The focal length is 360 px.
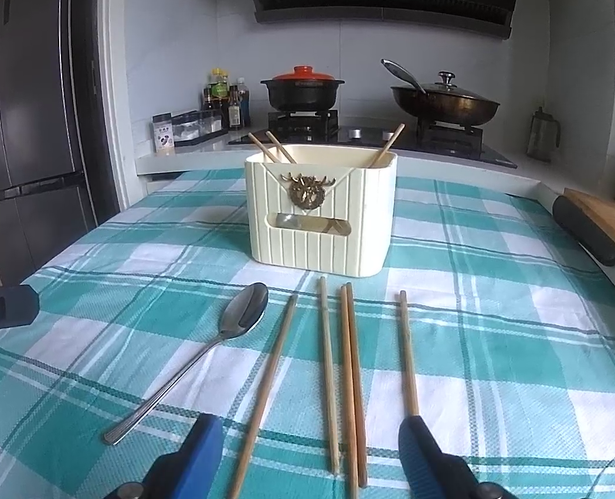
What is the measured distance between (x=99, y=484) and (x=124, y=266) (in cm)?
32.8

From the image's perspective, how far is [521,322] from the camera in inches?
12.72

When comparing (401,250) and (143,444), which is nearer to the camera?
(143,444)

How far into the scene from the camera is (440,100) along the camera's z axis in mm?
850

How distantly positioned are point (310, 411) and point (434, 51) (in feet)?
4.310

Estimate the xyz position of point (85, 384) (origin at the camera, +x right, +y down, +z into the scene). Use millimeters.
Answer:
(-193, 107, 252)

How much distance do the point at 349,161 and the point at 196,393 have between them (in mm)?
345

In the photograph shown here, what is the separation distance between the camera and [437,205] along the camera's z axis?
64.0 cm

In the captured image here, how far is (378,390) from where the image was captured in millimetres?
252

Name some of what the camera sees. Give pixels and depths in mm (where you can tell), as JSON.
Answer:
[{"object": "refrigerator", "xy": [21, 95]}, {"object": "steel spoon", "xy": [192, 364], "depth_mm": 276}, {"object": "cream ribbed utensil holder", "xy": [321, 212], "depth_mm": 382}, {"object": "red-lidded pot", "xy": [302, 86], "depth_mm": 976}, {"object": "wok", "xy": [444, 103], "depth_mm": 854}]

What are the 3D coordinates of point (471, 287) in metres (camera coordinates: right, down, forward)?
(0.189, 0.037, 0.385)

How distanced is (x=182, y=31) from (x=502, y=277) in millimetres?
1206

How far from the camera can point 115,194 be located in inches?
35.44

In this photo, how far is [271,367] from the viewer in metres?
0.271

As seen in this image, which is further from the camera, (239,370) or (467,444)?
(239,370)

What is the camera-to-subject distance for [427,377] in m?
0.261

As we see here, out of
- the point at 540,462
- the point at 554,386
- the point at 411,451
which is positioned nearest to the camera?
the point at 411,451

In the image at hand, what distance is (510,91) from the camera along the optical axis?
1094 millimetres
